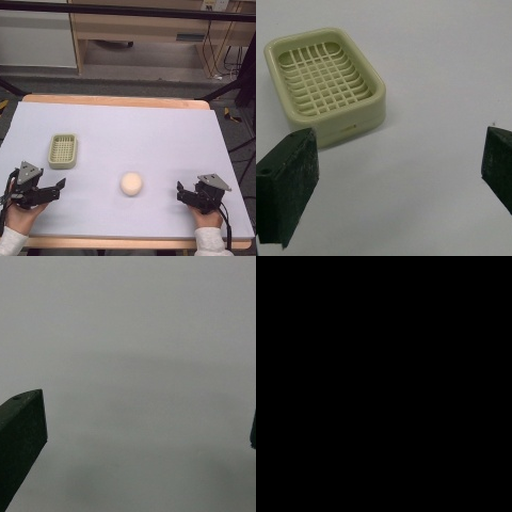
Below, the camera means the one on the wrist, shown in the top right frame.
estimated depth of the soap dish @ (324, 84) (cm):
21.5
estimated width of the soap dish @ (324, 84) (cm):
8.2
